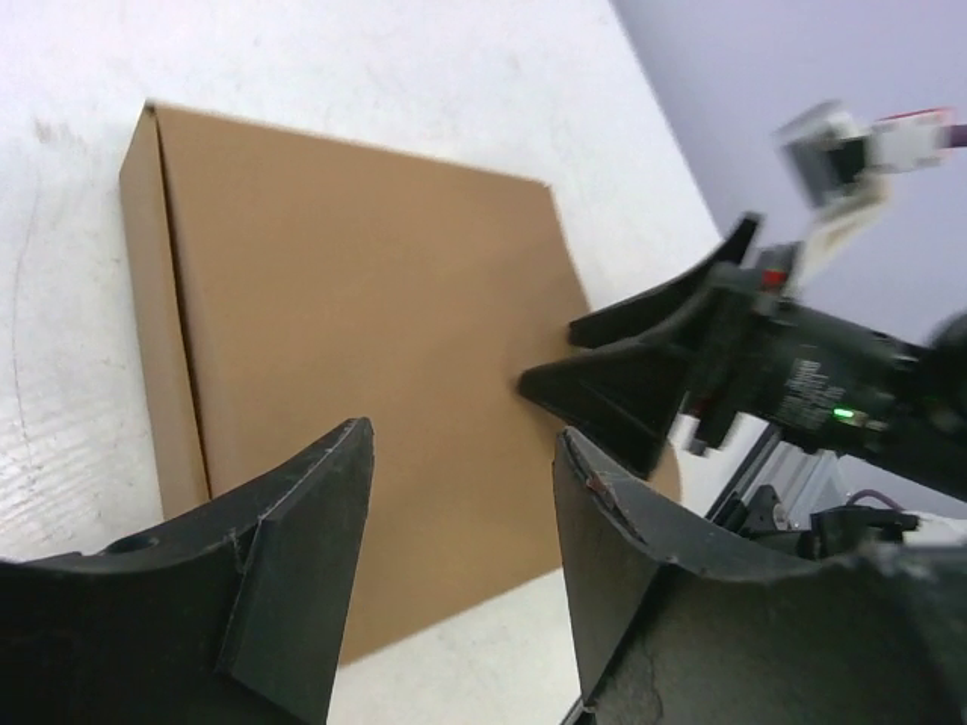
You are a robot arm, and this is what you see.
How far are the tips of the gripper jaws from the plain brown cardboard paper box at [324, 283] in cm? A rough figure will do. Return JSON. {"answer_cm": 14}
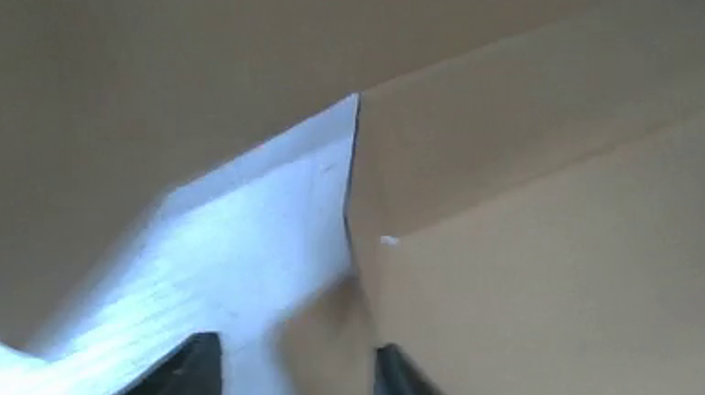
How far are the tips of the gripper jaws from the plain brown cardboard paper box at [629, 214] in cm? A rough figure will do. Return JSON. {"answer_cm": 17}
